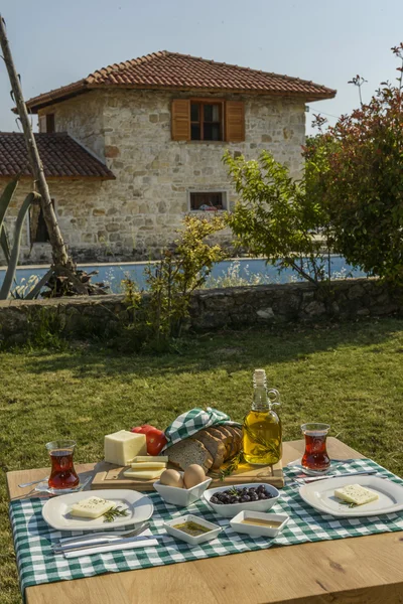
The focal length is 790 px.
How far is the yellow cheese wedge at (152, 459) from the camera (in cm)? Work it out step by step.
Opposite edges: (133, 458), (168, 459)
Physical size parallel to the image plane: about 10.9 cm
Size in pixels = sqrt((168 - 133)^2 + (459 - 458)^2) = 35 px
Depth = focal length * physical size / size in pixels = 790 * 10.9 / 35 = 246.0 cm
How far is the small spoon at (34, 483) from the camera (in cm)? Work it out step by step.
Opposite edges: (18, 486), (48, 479)
Physical size parallel to the image plane: about 9.5 cm
Size in pixels = sqrt((48 - 18)^2 + (486 - 479)^2) = 31 px
Depth = focal length * physical size / size in pixels = 790 * 9.5 / 31 = 242.1 cm
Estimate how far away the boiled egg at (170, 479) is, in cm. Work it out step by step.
Opposite edges: (159, 479), (183, 479)
Physical size parallel to the image plane: about 6.7 cm
Size in pixels = 183 - 159 = 24 px
Depth = focal length * physical size / size in pixels = 790 * 6.7 / 24 = 220.5 cm
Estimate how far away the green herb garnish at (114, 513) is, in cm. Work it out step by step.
Opposite edges: (103, 520), (128, 511)
Physical size parallel to the image plane: about 7.0 cm
Size in pixels = sqrt((128 - 103)^2 + (520 - 511)^2) = 27 px
Depth = focal length * physical size / size in pixels = 790 * 7.0 / 27 = 204.8 cm
